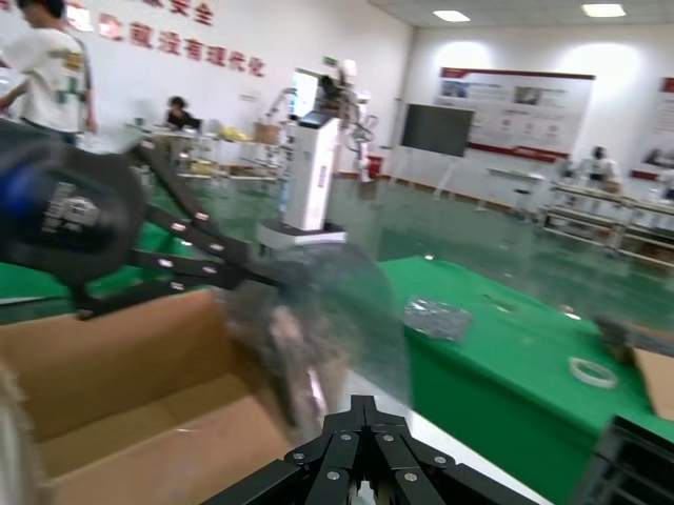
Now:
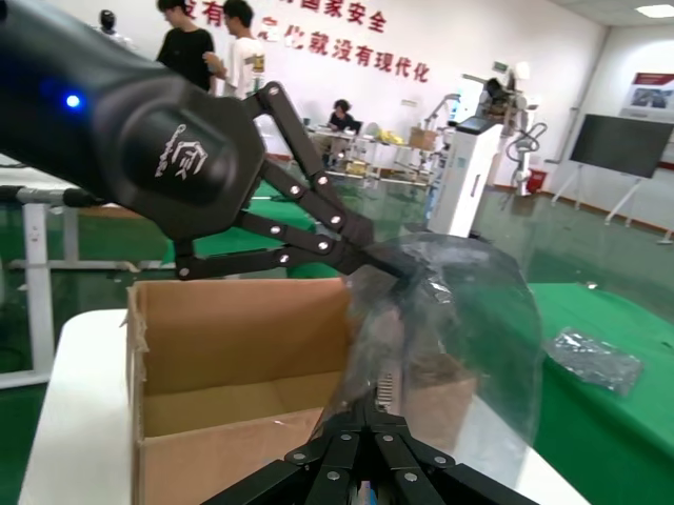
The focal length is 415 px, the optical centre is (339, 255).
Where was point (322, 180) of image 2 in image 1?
[200, 215]
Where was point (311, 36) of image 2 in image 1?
[130, 26]
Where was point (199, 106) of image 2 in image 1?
[79, 164]
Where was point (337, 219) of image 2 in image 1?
[217, 246]
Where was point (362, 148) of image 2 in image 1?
[206, 147]
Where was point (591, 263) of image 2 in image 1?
[429, 235]
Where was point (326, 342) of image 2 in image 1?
[208, 350]
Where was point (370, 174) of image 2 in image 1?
[218, 172]
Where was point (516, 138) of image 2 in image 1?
[352, 130]
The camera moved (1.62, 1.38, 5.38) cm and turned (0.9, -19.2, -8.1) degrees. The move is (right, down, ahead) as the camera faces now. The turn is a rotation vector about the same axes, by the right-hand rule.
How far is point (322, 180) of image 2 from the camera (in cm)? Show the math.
Match in image 1: (200, 215)
Lens distortion: small
With the camera's turn undone = (200, 215) rotated by (-0.9, 19.2, 8.1) degrees = (350, 215)
Disparity in y = 215 - 180 = 35 px
Pixels from centre = 215 - 255 = -40 px
Depth = (focal length · move down - pixels from centre · move ahead) / disparity = (415 · 1.38 - (-40) · 5.38) / 35 = (572.7 - (-215.2)) / 35 = 787.9 / 35 = 22.5 cm
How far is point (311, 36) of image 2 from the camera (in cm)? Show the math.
Match in image 1: (130, 26)
Lens distortion: small
With the camera's turn undone = (130, 26) rotated by (-0.9, 19.2, 8.1) degrees = (314, 39)
Disparity in x = 314 - 311 = 3 px, too small to triangulate
Depth by eye ≈ 530.6 cm
